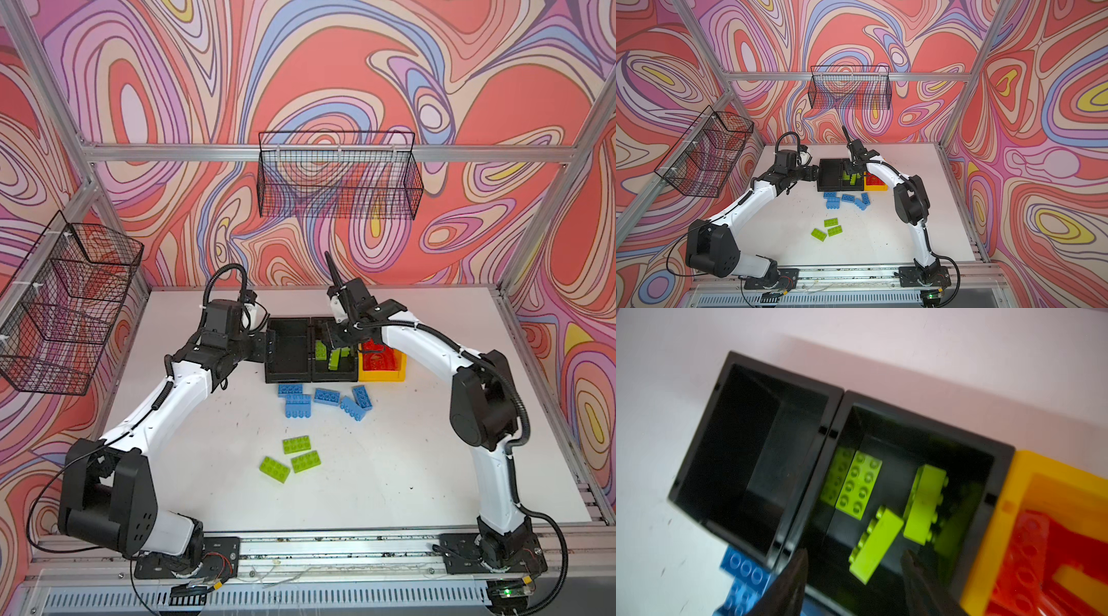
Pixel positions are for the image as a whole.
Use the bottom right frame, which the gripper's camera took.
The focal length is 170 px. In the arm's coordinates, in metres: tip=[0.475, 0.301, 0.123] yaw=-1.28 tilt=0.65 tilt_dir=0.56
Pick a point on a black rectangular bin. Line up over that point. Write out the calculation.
Black rectangular bin: pixel (922, 421)
Where the gripper would land: (866, 529)
Gap right in the picture ≈ 0.047 m
Gap up in the picture ≈ 0.079 m
Picture right, in the arm's axes = (cos(yaw), sin(yaw)) = (cos(-1.28), sin(-1.28)) = (0.287, -0.958)
Picture up, in the arm's axes = (-sin(yaw), cos(yaw)) = (0.958, 0.287)
Move = gap right * picture right + gap up * picture up = 0.047 * (0.287, -0.958) + 0.079 * (0.958, 0.287) = (0.089, -0.022) m
Goal = tip + move = (0.475, 0.301) + (0.089, -0.022) = (0.564, 0.279) m
Length of the move = sqrt(0.089^2 + (-0.022)^2) = 0.092 m
Lined up to begin with (within 0.02 m)? 0.092 >= 0.02, so no
